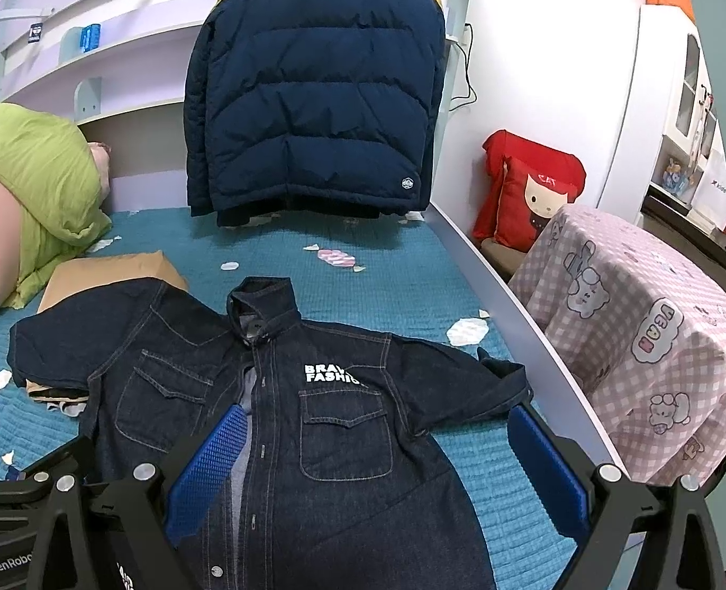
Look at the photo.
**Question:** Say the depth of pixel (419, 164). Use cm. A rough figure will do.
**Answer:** Roughly 67 centimeters from the viewpoint.

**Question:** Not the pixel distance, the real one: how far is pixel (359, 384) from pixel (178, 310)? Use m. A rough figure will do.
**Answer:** 0.32 meters or so.

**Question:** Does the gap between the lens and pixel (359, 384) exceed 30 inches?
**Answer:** No

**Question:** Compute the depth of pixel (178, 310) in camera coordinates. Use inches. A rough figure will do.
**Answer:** Pixel (178, 310) sits about 19 inches away.

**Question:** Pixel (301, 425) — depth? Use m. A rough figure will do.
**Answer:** Maybe 0.40 meters.

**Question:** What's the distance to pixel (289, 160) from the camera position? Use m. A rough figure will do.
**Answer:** That's 0.71 meters.

